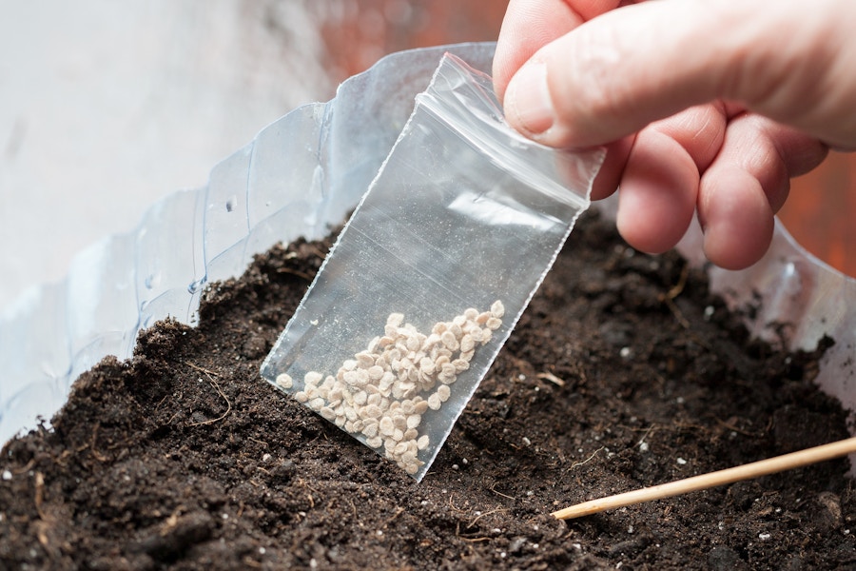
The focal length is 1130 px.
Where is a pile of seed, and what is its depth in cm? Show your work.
Location: (398, 382)
Edges: (333, 422), (504, 313)
Apparent size = sqrt((504 - 333)^2 + (422 - 313)^2) = 203 px
Real size ≈ 3.4 cm
Distance = focal length * real size / apparent size = 1130 * 3.4 / 203 = 18.9 cm
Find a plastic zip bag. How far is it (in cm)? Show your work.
Location: (430, 271)
Edges: (347, 431), (507, 126)
Apparent size = sqrt((507 - 347)^2 + (431 - 126)^2) = 344 px
Real size ≈ 5.8 cm
Distance = focal length * real size / apparent size = 1130 * 5.8 / 344 = 19.1 cm
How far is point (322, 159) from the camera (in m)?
0.214
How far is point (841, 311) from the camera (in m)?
0.216
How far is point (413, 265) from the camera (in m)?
0.192
